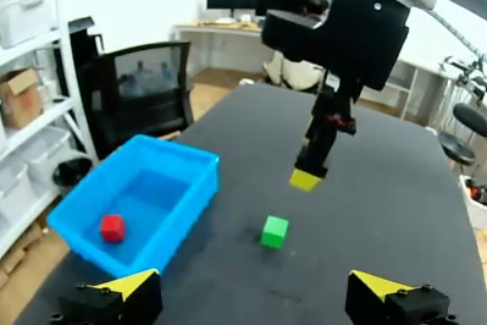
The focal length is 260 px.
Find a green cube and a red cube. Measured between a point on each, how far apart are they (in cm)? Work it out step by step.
Green cube: at (274, 235), depth: about 34.1 cm
Red cube: at (114, 227), depth: about 31.6 cm
Offset in the image plane: about 22.1 cm
Depth offset = 34.1 - 31.6 = 2.5 cm
Total distance = sqrt(offset in the image plane^2 + depth offset^2) = sqrt(22.1^2 + 2.5^2) = 22.2 cm
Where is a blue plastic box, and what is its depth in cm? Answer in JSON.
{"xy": [154, 182], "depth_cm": 43.5}
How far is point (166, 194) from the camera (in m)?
0.417
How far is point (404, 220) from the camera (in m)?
0.411
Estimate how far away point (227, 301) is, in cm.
28.8
